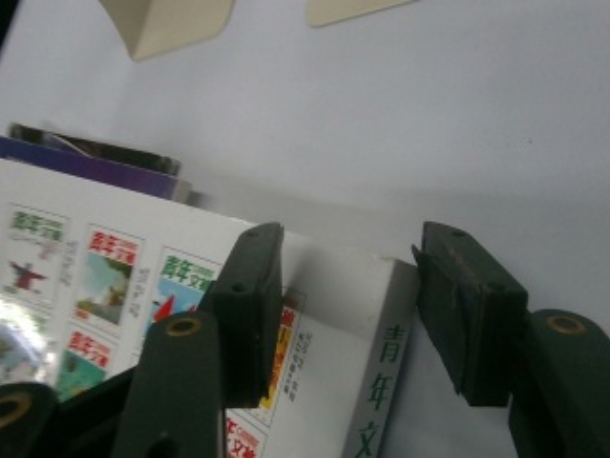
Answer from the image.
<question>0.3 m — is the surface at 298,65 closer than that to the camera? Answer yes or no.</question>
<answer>Yes.</answer>
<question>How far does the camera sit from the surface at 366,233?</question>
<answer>0.128 m.</answer>
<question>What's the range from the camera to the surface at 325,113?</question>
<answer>0.152 m.</answer>
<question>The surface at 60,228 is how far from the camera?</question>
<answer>0.153 m.</answer>
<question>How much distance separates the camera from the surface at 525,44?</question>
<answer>0.114 m.</answer>
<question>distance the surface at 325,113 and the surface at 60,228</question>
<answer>0.106 m.</answer>
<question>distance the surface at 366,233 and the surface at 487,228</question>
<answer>0.035 m.</answer>
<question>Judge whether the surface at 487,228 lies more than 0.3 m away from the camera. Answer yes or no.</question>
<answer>No.</answer>
